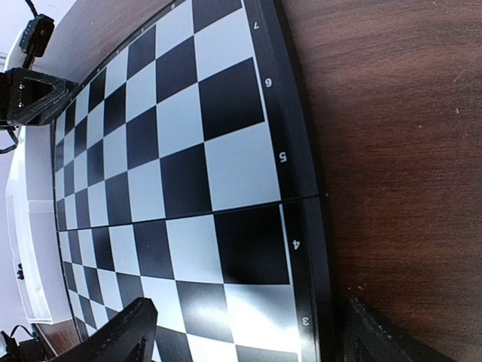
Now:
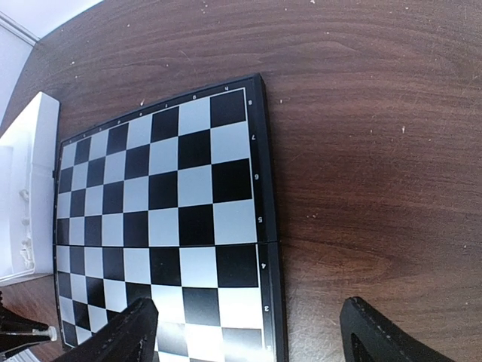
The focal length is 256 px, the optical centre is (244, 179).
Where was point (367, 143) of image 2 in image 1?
[455, 138]
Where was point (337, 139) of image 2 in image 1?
[396, 135]
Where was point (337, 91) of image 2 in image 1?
[378, 37]
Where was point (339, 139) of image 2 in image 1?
[400, 136]
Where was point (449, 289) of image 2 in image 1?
out of view
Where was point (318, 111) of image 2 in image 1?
[350, 83]
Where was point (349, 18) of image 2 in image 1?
out of view
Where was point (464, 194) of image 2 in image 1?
out of view
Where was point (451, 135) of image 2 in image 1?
out of view
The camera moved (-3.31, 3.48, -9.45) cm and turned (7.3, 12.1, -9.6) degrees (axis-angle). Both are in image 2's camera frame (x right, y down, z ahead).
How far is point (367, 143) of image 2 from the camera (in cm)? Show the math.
Match in image 1: (455, 138)
Lens distortion: too large to triangulate
Depth ≈ 18.3 cm
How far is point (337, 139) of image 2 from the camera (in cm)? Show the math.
Match in image 1: (396, 135)
Lens distortion: too large to triangulate
Depth ≈ 19.2 cm
